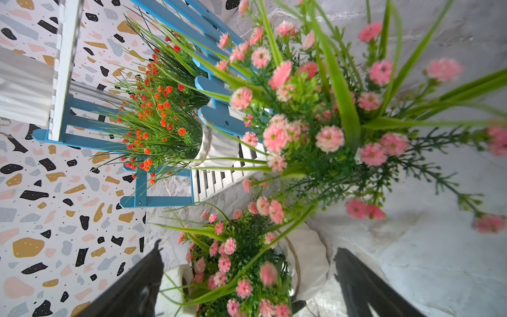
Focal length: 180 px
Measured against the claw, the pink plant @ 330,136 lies right.
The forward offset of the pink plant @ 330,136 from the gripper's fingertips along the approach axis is 11 millimetres.
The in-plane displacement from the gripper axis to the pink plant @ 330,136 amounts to 35 millimetres right and 60 millimetres up.
